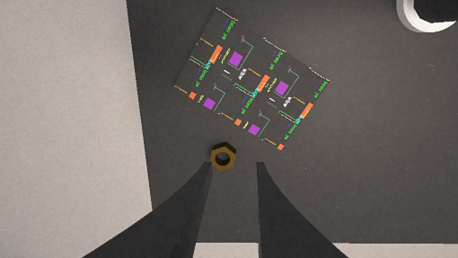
The gripper needs to line up with the book near 250,80; what side-to-side move does that take in millimetres?
right 8 mm
Where's the nut near 219,161 relative to the claw, left or right?
left
How far is the point at 366,122 beyond where the jaws currently end, along the gripper axis in millimetres?
240 mm
Compared with the jaws, is the point at 366,122 on the left or the right?
right
Before grasping the point at 377,69, should you move the gripper right? True or false?
true
In which direction and by how much should the end effector translate sideways to align with the point at 283,97 in millimetres?
right 59 mm
